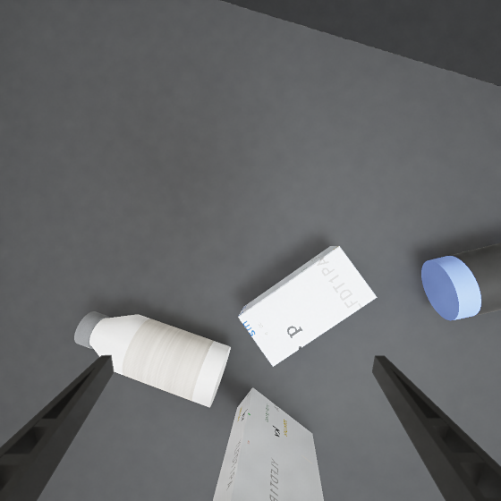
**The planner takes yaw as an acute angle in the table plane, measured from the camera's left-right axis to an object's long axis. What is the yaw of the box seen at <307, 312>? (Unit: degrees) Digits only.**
36

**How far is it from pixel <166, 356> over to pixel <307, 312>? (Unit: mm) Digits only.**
117

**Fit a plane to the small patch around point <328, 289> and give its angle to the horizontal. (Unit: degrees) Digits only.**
0

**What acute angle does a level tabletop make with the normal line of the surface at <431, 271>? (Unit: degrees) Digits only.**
0

